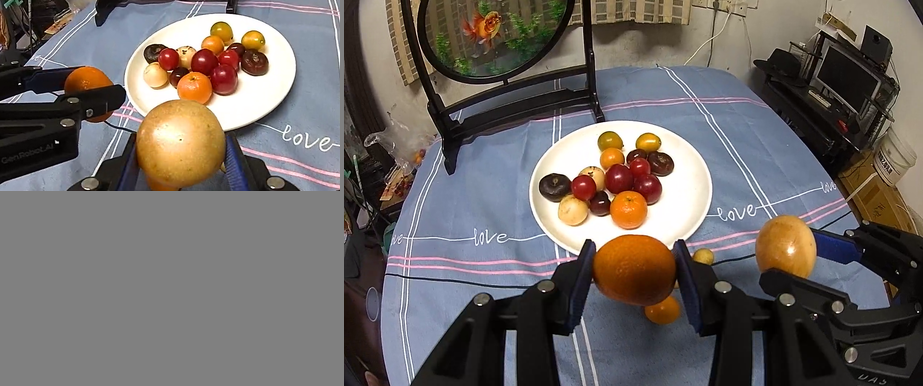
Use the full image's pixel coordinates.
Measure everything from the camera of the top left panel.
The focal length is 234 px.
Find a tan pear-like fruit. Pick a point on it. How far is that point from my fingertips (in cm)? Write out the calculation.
Where the fingertips would meet: pixel (185, 144), depth ≈ 12.9 cm
Tan pear-like fruit: pixel (179, 142), depth ≈ 10.0 cm
Ahead = object depth - fingertip depth = 10.0 - 12.9 = -2.9 cm
Right of the fingertips ≈ -0.3 cm
Down from the fingertips ≈ -0.9 cm
Distance = sqrt(ahead^2 + right^2 + down^2) = sqrt((-2.9)^2 + (-0.3)^2 + (-0.9)^2) = 3.1 cm
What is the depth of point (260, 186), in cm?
7.4
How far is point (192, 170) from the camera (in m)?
0.099
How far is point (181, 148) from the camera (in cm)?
9.9
